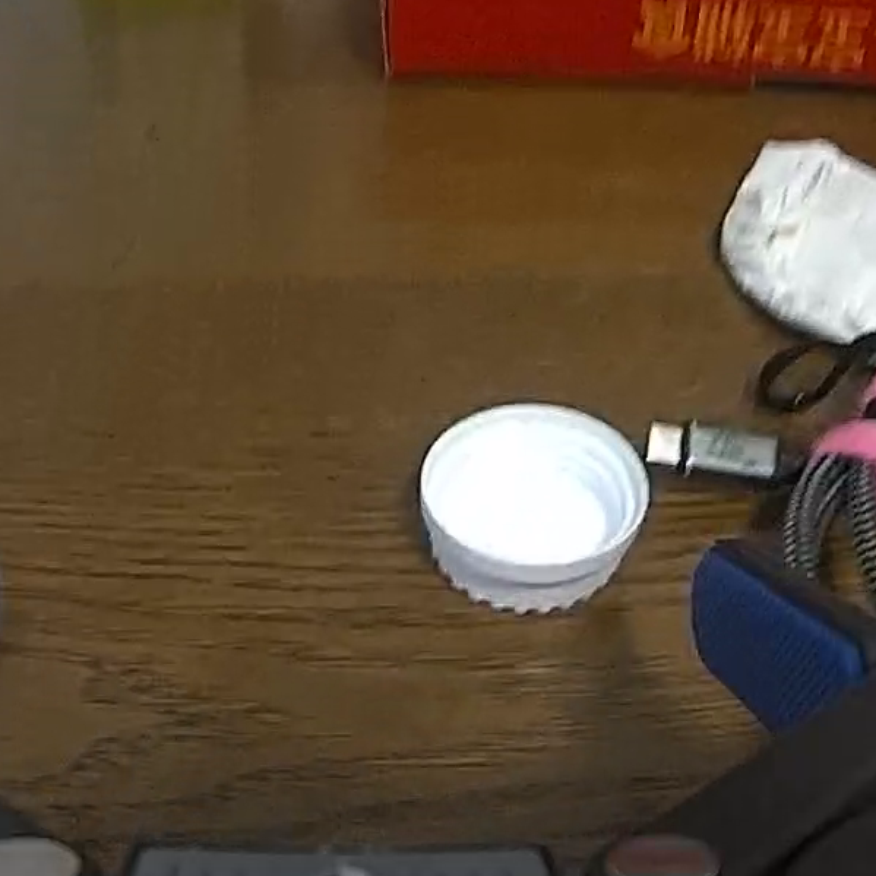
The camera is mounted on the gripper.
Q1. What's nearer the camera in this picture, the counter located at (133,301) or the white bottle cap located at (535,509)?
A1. white bottle cap

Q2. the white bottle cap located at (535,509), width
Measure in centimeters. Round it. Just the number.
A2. 4

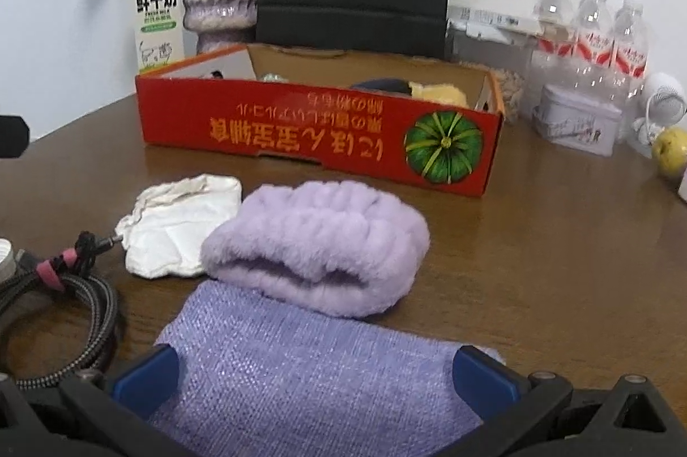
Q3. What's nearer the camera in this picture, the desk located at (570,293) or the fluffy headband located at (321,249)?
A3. fluffy headband

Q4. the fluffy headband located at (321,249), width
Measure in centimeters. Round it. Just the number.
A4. 8

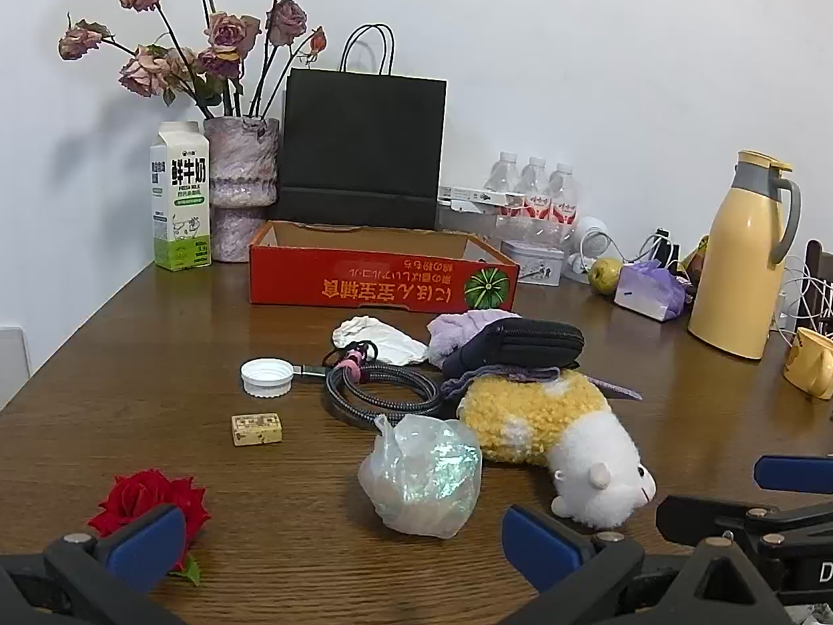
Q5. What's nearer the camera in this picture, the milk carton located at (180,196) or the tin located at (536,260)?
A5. milk carton

